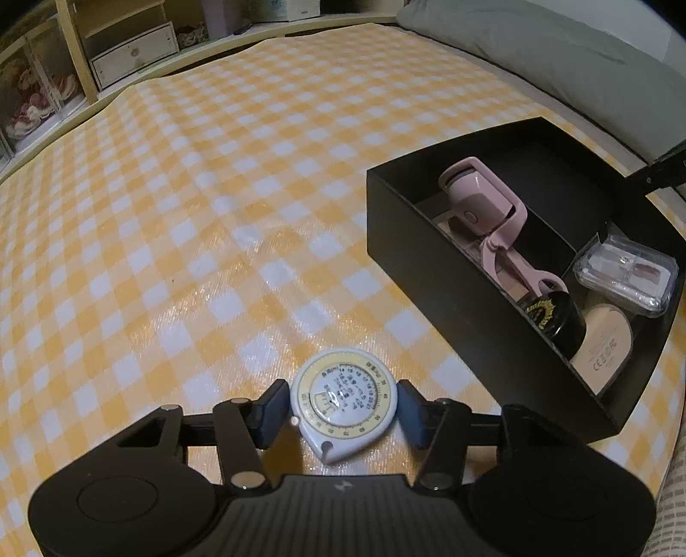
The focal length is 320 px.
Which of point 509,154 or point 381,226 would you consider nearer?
point 381,226

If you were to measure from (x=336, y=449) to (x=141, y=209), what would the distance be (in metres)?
0.239

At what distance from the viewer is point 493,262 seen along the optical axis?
16.7cm

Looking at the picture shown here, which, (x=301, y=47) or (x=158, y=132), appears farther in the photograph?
(x=301, y=47)

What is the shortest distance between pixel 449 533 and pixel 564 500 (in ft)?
0.085

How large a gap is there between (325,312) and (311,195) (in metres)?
0.099

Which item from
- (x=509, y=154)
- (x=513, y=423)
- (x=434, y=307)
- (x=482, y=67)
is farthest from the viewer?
(x=482, y=67)

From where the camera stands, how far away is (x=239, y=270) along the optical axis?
19.8 cm

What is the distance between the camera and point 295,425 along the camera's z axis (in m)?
0.143

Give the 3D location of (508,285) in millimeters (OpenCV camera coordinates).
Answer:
(100, -16, 174)

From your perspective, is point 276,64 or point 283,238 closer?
point 283,238

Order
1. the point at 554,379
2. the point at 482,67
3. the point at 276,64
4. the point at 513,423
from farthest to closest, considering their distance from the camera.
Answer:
the point at 482,67 → the point at 276,64 → the point at 554,379 → the point at 513,423

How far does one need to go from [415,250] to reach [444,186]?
0.057 meters

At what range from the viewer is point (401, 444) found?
0.481ft

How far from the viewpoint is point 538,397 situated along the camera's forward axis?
0.403 ft

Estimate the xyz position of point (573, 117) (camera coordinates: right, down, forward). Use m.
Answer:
(0.397, -0.336, 0.362)

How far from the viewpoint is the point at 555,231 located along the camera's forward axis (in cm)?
16.4

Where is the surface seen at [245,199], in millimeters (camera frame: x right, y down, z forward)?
(-75, -88, 228)

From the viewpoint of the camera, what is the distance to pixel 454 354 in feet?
0.565

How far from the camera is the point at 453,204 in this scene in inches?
6.95

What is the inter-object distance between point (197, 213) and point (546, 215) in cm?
24.8

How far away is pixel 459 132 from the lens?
281 mm

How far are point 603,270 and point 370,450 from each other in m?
0.184
